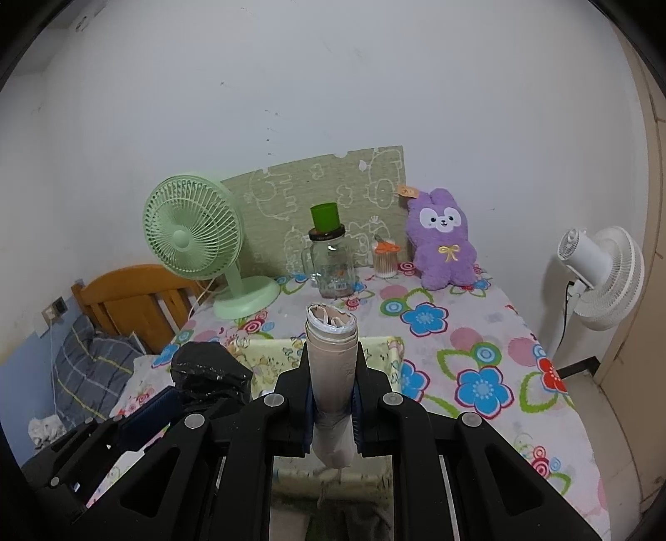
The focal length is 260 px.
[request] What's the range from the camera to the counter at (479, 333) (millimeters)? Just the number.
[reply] 354
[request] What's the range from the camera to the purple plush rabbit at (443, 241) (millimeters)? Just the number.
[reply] 465
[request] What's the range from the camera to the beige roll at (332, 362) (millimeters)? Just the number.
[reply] 76
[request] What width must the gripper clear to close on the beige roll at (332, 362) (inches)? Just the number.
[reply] 0.6
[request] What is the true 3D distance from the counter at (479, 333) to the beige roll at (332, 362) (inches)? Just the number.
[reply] 14.4
